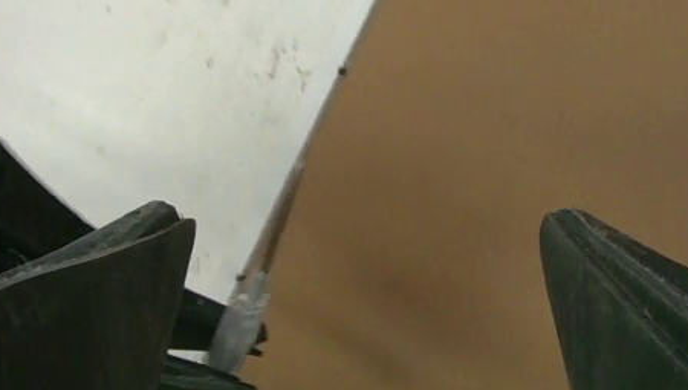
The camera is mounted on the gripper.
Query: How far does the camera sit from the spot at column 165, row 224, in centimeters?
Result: Its depth is about 13.7 cm.
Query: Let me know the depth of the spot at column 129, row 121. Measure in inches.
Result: Somewhere near 20.7 in.
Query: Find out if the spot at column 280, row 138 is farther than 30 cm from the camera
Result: Yes
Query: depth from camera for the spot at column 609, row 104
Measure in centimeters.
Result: Depth: 31.0 cm.
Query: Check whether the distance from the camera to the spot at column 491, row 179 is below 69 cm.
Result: Yes
